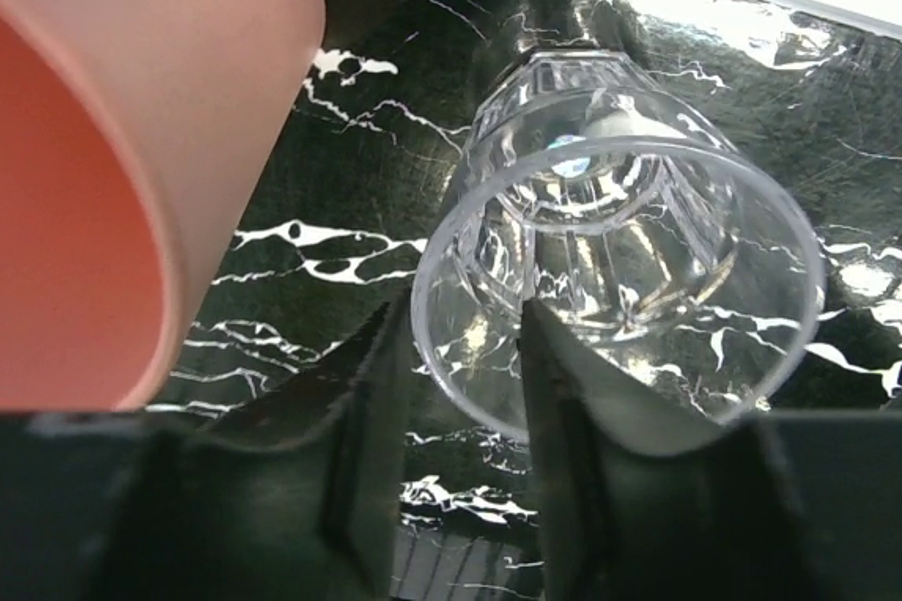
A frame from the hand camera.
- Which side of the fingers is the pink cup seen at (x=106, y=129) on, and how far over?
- left by 0.037 m
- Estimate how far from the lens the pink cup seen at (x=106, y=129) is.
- 0.065 m
